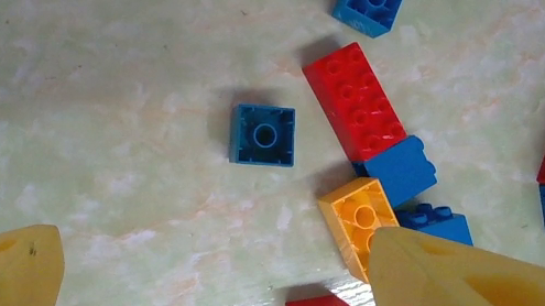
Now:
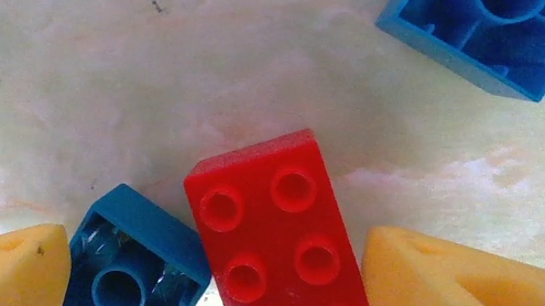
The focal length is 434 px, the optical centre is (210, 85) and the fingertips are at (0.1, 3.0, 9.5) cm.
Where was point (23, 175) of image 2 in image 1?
[184, 95]
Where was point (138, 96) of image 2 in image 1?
[239, 51]
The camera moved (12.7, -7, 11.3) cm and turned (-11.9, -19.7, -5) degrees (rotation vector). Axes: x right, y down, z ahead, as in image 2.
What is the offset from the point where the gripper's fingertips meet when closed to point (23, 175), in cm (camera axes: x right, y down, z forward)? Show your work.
Match in image 1: (184, 95)
Lens distortion: small
With the camera's turn undone = (184, 95) rotated by (11.9, 19.7, 5) degrees = (341, 6)
Disparity in x = 341 - 23 = 318 px
Pixels from centre = 341 - 210 = 131 px
Depth = (focal length × move right - pixels from centre × move ahead) / disparity = (434 × 12.7 - 131 × 11.3) / 318 = (5511.8 - 1480.3) / 318 = 4031.5 / 318 = 12.7 cm
Right of the camera = (x - centre x) × depth / focal length = (23 - 210) × 12.7 / 434 = -5.5 cm
Down from the camera = (y - centre y) × depth / focal length = (175 - 85) × 12.7 / 434 = 2.6 cm
From the fingertips = (right, down, depth) - fingertips = (-5.5, 2.6, 12.7) - (0.1, 3.0, 9.5) = (-5.6, -0.4, 3.2) cm
Between the fingers? no
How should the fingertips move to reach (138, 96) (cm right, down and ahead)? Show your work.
Match in image 1: (239, 51)
Lens distortion: small
With the camera's turn undone = (239, 51) rotated by (11.9, 19.7, 5) degrees = (412, -41)
Disparity in x = 412 - 138 = 274 px
Pixels from centre = 412 - 210 = 202 px
Depth = (focal length × move right - pixels from centre × move ahead) / disparity = (434 × 12.7 - 202 × 11.3) / 274 = (5511.8 - 2282.6) / 274 = 3229.2 / 274 = 11.8 cm
Right of the camera = (x - centre x) × depth / focal length = (138 - 210) × 11.8 / 434 = -2.0 cm
Down from the camera = (y - centre y) × depth / focal length = (96 - 85) × 11.8 / 434 = 0.3 cm
From the fingertips = (right, down, depth) - fingertips = (-2.0, 0.3, 11.8) - (0.1, 3.0, 9.5) = (-2.1, -2.7, 2.3) cm
Between the fingers? no
